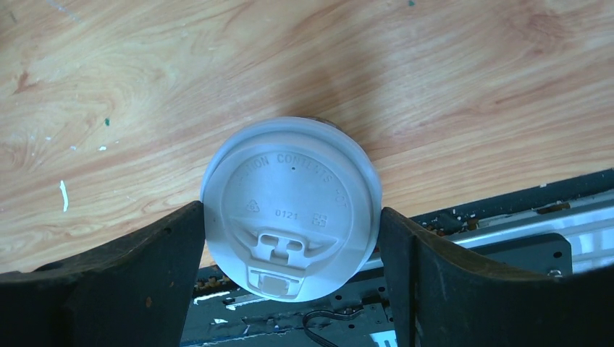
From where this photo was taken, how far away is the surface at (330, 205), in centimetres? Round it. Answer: Its depth is about 13cm.
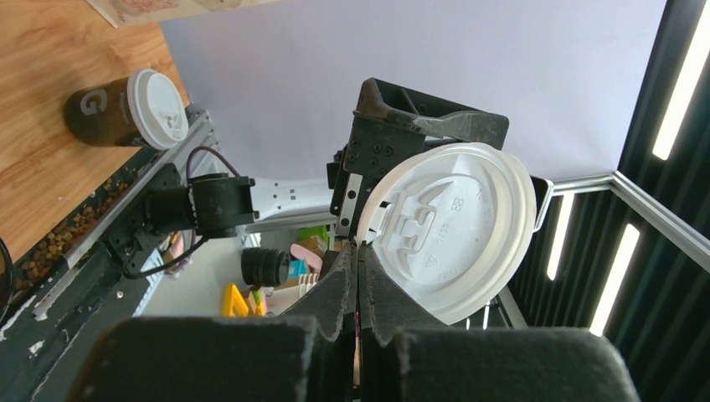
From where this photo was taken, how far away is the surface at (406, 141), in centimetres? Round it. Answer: Its depth is about 24cm.
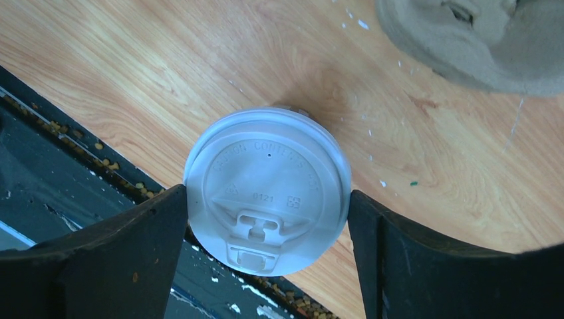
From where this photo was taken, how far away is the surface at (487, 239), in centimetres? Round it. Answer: Its depth is about 25cm.
